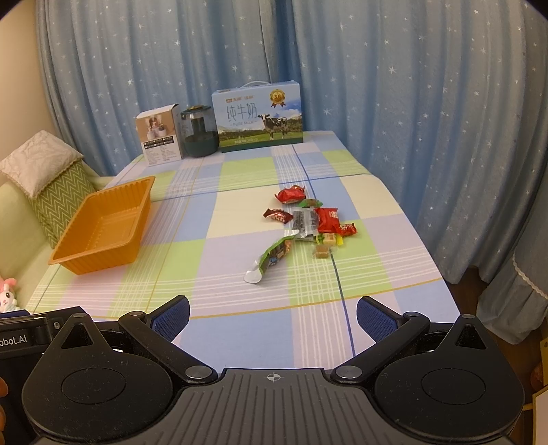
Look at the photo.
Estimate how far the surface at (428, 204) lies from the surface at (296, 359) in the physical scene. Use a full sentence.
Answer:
As the crow flies, the surface at (296, 359) to the surface at (428, 204) is 1.137 m.
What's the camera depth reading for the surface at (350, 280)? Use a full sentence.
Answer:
Looking through the camera, the surface at (350, 280) is about 0.361 m away.
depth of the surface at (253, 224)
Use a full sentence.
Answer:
The camera sees the surface at (253, 224) at a depth of 0.490 m.
